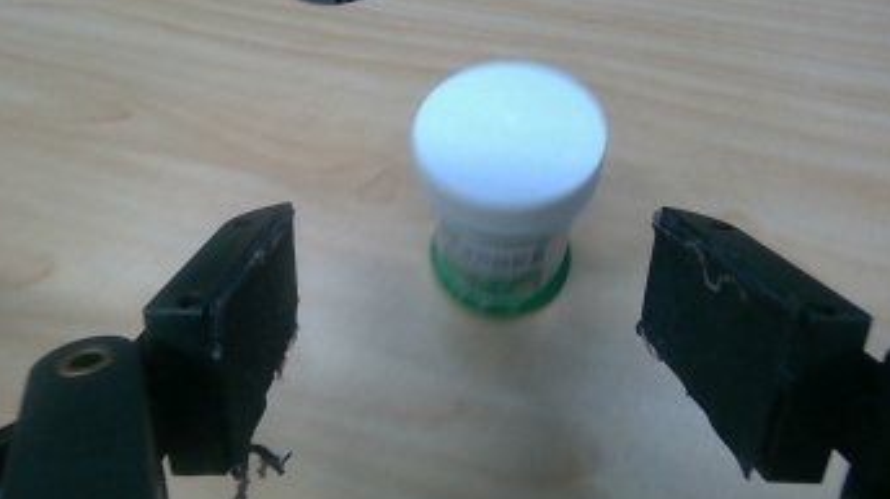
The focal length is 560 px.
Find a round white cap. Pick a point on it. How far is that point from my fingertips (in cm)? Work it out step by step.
Where the fingertips would meet: at (459, 262), depth ≈ 11.2 cm
Round white cap: at (510, 127), depth ≈ 11.7 cm
Ahead = object depth − fingertip depth = 11.7 − 11.2 = 0.5 cm
Right of the fingertips ≈ 1.1 cm
Down from the fingertips ≈ -2.8 cm
Total distance = √(ahead² + right² + down²) = √(0.5² + 1.1² + (-2.8)²) = 3.0 cm
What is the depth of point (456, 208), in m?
0.114
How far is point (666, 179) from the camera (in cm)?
17.1
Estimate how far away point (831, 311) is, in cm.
6.6
